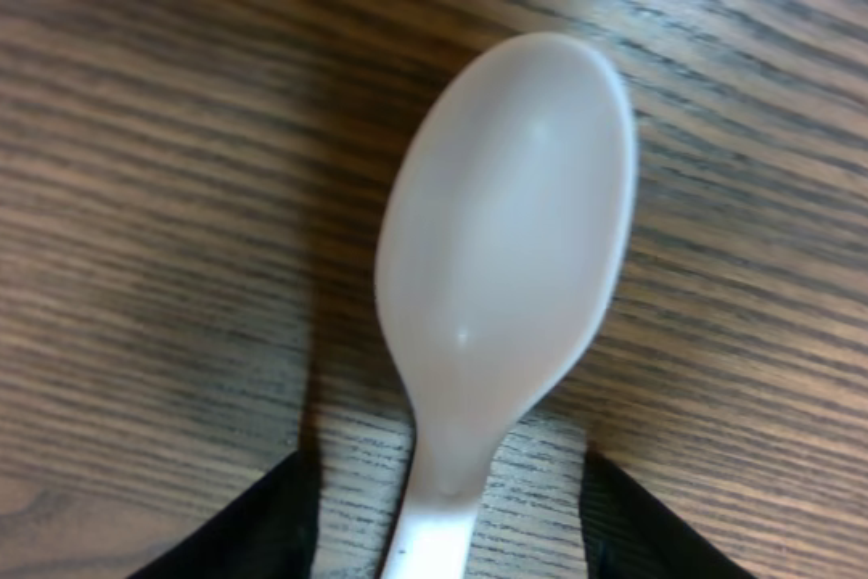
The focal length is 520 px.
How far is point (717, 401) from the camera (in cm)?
8.8
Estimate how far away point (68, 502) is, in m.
0.100
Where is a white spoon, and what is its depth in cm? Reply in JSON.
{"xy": [507, 219], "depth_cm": 6.6}
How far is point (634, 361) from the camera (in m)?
0.085
